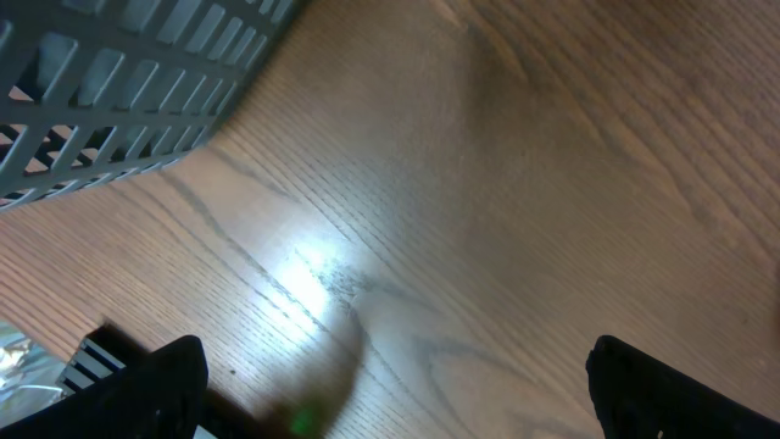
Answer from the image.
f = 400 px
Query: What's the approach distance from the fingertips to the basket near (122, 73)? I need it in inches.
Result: 4 inches
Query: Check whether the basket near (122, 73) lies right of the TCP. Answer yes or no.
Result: no
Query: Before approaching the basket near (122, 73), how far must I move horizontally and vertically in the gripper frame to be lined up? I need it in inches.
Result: left by 4 inches, up by 2 inches
